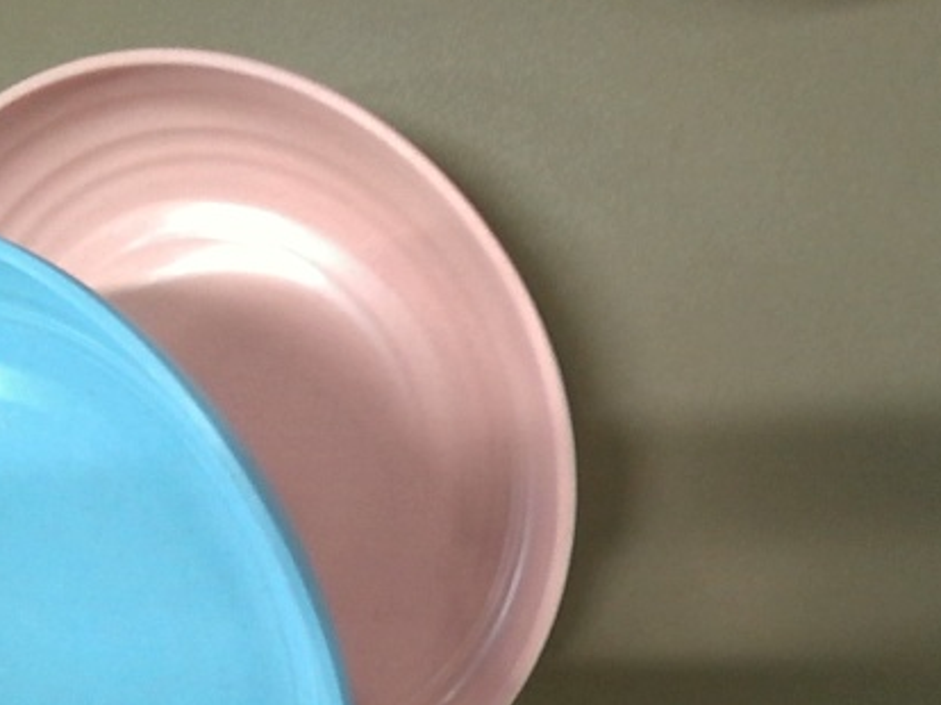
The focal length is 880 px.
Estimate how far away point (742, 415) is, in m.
0.210
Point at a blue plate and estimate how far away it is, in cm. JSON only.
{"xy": [5, 621], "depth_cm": 17.3}
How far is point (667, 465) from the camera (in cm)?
21.6
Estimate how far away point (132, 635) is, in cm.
16.8
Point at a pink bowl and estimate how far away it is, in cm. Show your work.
Pixel: (282, 242)
Edge pixels: (61, 66), (552, 621)
Size in the image = √((552 - 61)² + (621 - 66)²) = 741 px
Actual size ≈ 17.2 cm
Depth = focal length × actual size / size in the image = 880 × 17.2 / 741 = 20.4 cm
